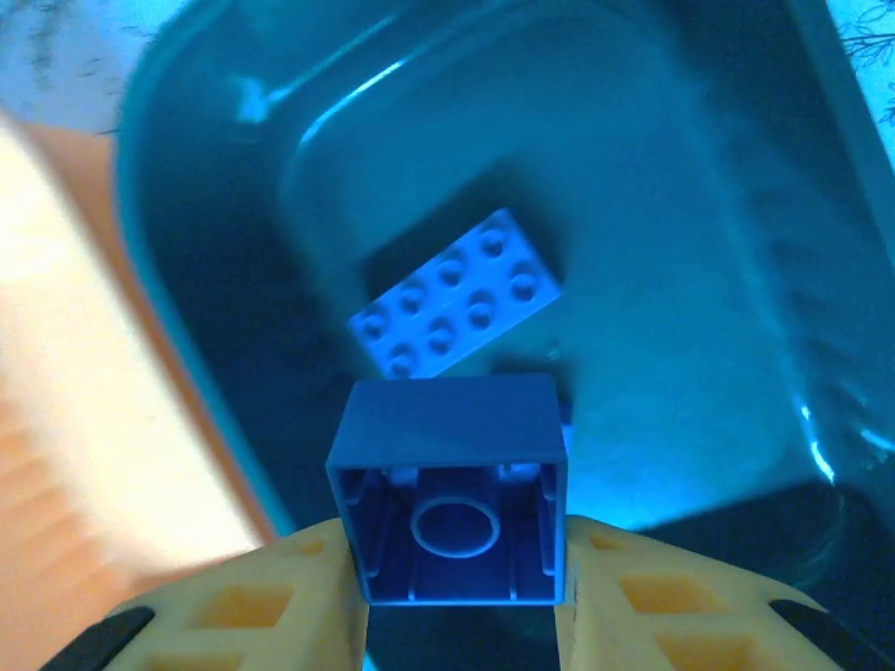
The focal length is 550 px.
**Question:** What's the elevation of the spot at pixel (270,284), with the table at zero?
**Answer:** roughly 0.7 inches

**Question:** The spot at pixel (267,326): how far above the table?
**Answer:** roughly 1.1 inches

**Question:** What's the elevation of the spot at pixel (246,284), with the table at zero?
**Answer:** roughly 1.1 inches

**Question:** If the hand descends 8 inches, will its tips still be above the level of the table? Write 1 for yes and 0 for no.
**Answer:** 0

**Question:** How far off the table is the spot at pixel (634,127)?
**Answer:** roughly 0.0 inches

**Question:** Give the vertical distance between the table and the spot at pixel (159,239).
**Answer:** roughly 2.1 inches

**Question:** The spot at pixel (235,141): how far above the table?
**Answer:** roughly 0.9 inches

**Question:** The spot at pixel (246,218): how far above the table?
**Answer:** roughly 0.6 inches

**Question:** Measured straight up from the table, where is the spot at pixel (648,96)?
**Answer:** roughly 0.0 inches

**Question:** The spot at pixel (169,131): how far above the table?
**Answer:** roughly 2.0 inches

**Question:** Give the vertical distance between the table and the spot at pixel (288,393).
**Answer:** roughly 1.3 inches

